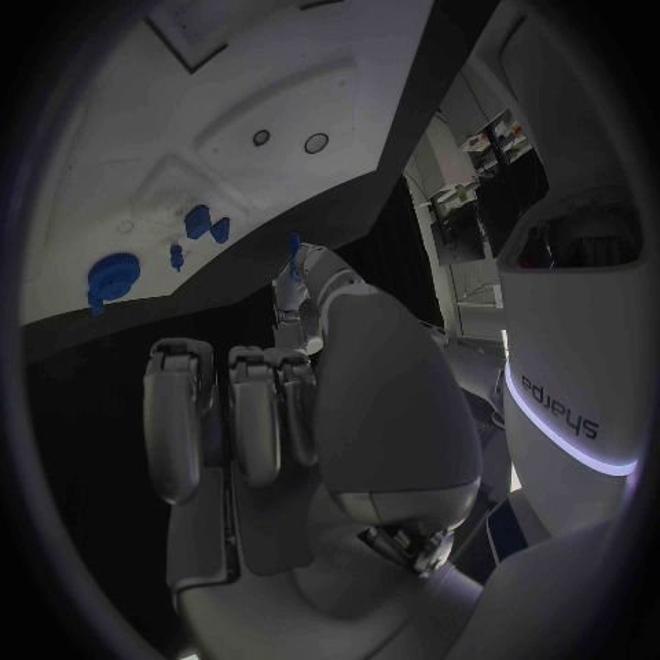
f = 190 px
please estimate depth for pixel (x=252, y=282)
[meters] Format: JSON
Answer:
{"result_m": 0.535}
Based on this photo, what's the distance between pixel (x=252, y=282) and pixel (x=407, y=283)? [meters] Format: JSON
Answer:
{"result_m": 1.214}
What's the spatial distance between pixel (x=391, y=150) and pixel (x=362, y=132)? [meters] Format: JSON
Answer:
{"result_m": 0.075}
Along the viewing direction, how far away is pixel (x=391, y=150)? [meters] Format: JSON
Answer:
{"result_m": 0.186}
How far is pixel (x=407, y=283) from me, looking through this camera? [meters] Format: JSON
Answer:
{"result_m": 1.358}
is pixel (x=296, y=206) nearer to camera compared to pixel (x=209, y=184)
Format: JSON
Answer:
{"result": false}
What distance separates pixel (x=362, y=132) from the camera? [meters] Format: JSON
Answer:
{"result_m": 0.138}
